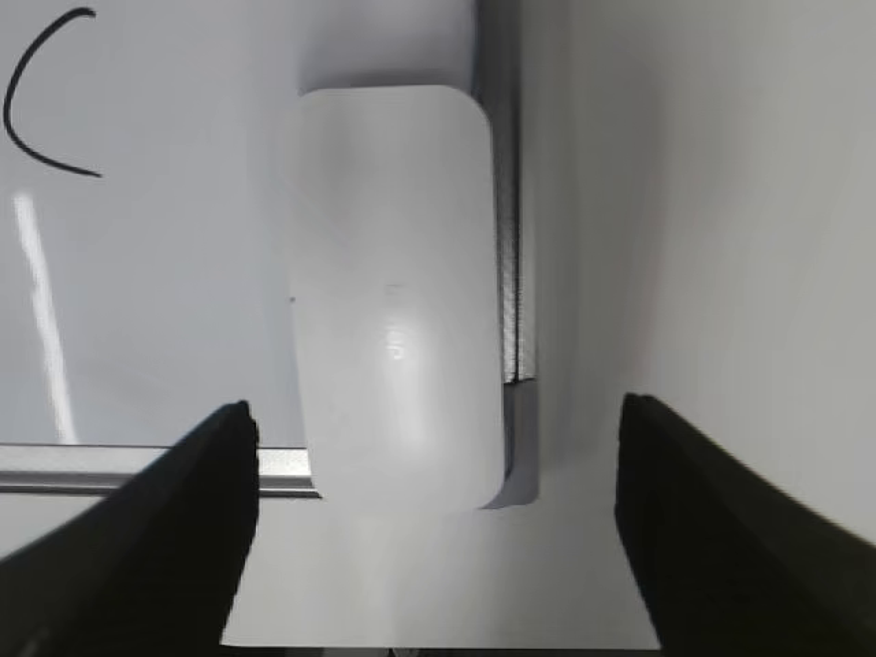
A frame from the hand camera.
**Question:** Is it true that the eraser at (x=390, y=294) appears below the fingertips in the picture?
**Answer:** No.

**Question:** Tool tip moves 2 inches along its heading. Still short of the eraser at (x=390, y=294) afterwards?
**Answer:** Yes.

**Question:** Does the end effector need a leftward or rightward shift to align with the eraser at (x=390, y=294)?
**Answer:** Going by the photo, left.

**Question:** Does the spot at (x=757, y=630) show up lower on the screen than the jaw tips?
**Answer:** Yes.

